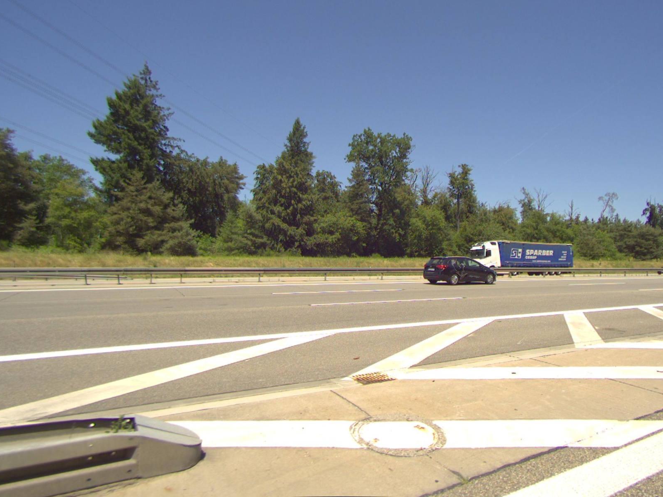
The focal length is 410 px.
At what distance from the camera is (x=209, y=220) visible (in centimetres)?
7540

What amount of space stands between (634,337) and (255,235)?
6141cm

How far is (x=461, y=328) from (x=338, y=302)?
4732 mm

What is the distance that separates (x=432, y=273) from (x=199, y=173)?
60.2 meters

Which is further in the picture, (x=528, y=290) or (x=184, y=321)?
(x=528, y=290)

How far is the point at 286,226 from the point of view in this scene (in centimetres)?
6820

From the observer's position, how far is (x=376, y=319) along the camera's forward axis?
910 cm

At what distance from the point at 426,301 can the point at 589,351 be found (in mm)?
6466

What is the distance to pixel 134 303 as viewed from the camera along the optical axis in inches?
439

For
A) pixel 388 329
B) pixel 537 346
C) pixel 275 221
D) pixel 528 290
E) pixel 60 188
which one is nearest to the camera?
pixel 537 346

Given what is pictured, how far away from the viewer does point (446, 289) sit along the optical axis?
16.9 metres

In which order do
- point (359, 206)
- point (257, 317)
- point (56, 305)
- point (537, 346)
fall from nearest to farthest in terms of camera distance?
point (537, 346) < point (257, 317) < point (56, 305) < point (359, 206)

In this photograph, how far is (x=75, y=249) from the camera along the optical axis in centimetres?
4671

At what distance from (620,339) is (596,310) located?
442 centimetres

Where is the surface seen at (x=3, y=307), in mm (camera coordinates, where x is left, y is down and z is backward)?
(8048, 1386, -10310)

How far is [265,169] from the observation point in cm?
7327

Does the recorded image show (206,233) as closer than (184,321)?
No

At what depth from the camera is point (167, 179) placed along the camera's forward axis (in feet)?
229

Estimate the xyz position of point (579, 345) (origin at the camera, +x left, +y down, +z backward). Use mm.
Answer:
(-4230, 1594, -6805)

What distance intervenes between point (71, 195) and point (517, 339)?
57.5 metres

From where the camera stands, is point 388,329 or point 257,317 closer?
point 388,329

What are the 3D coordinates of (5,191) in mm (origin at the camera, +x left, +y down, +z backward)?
(42846, -7202, -55262)

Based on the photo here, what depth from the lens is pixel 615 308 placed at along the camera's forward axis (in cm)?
1149
